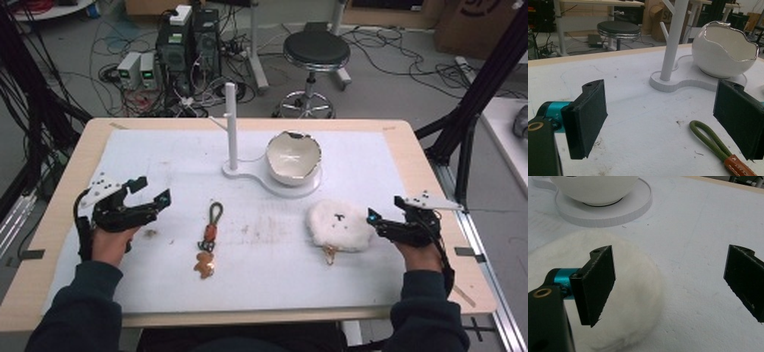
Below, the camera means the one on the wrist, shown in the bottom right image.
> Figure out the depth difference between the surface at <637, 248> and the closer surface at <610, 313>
Around 5.6cm.
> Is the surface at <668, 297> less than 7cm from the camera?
Nope.
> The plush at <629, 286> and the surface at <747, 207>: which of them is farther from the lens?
The surface at <747, 207>.
